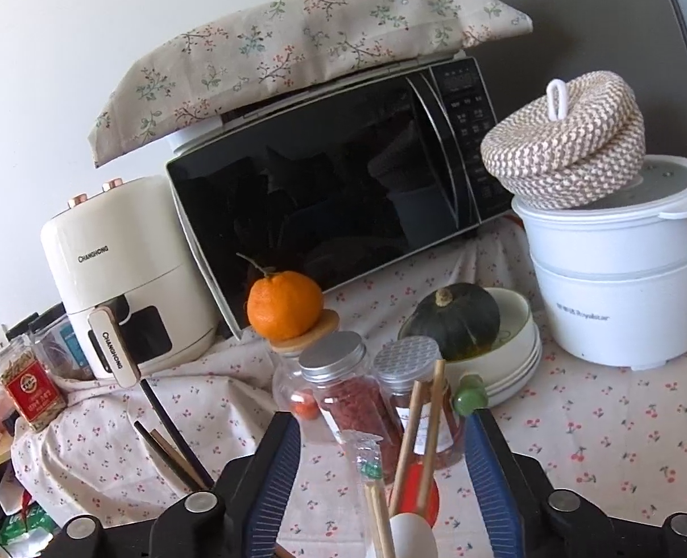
In this image, the depth of the point at (539, 417) is roughly 37.1 centimeters.
The real-world distance between the point at (539, 417) and the point at (649, 380) is approximately 12.6 centimeters.
From where the picture was taken, the point at (642, 345) is about 33.9 centimeters away.
Comparing the point at (132, 49) with the point at (444, 405), the nearer to the camera is the point at (444, 405).
The point at (132, 49) and the point at (444, 405) are 88.9 centimeters apart.
The point at (76, 166) lies at roughly 74.3 centimeters from the camera.
The point at (76, 166) and the point at (56, 295) sit about 28.1 centimeters from each other.
